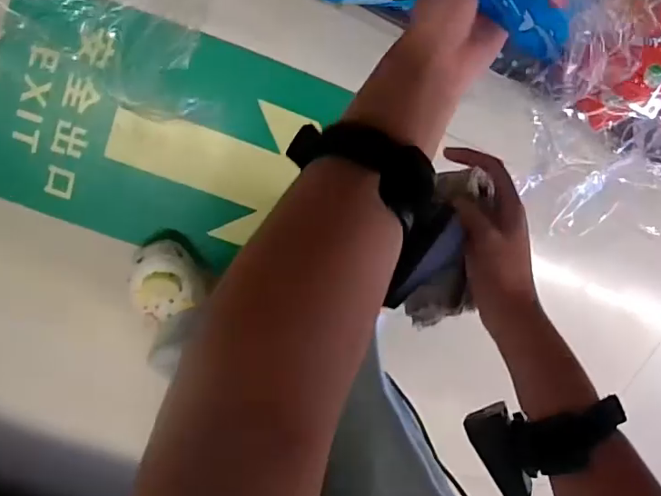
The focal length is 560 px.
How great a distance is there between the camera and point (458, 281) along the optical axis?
0.357 metres

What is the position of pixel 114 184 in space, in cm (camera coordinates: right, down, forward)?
(-29.3, -8.6, 71.1)

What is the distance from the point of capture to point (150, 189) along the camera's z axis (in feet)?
2.360

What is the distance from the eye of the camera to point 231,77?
0.656 m

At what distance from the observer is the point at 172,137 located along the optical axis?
649 millimetres

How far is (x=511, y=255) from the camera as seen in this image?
335 millimetres

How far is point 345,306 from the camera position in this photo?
0.249 m

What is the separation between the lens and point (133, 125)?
0.655 meters

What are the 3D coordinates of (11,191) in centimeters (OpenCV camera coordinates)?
(-44.6, -8.1, 68.1)

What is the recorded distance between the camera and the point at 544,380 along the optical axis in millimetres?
326

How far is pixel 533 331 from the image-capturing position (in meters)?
0.335

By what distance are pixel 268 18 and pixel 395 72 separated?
0.350m

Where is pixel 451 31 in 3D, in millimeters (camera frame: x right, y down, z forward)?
(67, -127, 305)
